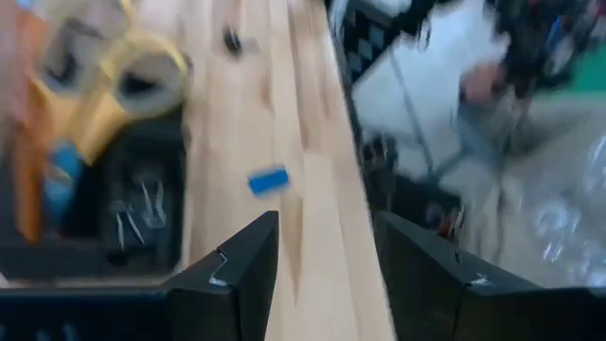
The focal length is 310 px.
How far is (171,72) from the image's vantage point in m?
0.194

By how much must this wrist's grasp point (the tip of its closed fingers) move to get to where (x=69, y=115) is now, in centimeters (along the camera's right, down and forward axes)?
(-14.8, -5.3, 6.8)

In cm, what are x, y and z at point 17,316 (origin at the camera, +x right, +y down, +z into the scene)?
(-3.3, 1.6, 3.5)

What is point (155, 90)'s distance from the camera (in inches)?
7.72

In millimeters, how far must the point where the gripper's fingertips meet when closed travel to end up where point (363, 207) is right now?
317

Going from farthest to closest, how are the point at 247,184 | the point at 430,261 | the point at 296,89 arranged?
1. the point at 296,89
2. the point at 247,184
3. the point at 430,261

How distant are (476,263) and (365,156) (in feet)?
1.232

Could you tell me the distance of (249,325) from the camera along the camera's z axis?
0.221 ft

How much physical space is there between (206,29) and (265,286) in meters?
0.431

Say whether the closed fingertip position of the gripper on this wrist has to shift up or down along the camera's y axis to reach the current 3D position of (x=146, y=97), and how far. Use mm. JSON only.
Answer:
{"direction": "up", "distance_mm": 67}

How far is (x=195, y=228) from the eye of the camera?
0.947 ft

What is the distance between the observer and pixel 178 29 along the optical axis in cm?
39.7

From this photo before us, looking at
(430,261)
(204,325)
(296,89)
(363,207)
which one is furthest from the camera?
(296,89)

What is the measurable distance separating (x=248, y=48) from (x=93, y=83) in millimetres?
305

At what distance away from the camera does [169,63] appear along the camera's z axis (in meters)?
0.190

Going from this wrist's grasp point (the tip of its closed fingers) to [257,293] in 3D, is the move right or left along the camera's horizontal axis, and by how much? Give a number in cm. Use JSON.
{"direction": "left", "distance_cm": 2.2}

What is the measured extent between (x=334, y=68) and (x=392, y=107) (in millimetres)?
1924

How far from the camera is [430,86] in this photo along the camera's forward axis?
291.4 centimetres

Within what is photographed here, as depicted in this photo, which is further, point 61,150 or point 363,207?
point 363,207

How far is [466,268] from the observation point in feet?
0.216

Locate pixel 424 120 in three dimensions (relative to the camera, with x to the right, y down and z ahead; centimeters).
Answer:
(98.3, -43.1, 251.7)

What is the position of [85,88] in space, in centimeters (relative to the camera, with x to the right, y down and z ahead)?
(-12.8, -4.9, 17.7)

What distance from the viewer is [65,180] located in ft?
0.633

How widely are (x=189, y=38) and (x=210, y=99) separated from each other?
100mm

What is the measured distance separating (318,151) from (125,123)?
0.869 feet

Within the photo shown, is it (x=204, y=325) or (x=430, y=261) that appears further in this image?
(x=430, y=261)

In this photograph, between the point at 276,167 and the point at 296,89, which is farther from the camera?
the point at 296,89
